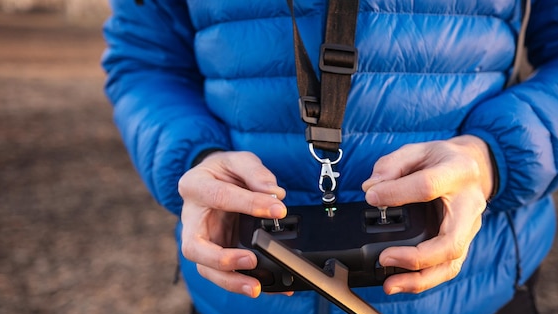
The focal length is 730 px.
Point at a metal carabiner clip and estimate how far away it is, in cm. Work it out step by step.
Pixel: (326, 170)
Opposite edges: (312, 144), (332, 190)
Span in the image = √((332 - 312)² + (190 - 144)²) = 50 px
Real span ≈ 4.4 cm
Distance from the camera = focal length · real span / span in the image = 730 · 4.4 / 50 = 64.2 cm
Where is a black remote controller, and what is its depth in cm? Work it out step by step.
Pixel: (337, 240)
Opposite edges: (241, 246), (437, 226)
Span in the image = √((437 - 241)² + (246 - 226)²) = 197 px
Real span ≈ 16.4 cm
Distance from the camera = focal length · real span / span in the image = 730 · 16.4 / 197 = 60.8 cm
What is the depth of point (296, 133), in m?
0.70
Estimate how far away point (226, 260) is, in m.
0.59
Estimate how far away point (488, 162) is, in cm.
67.0
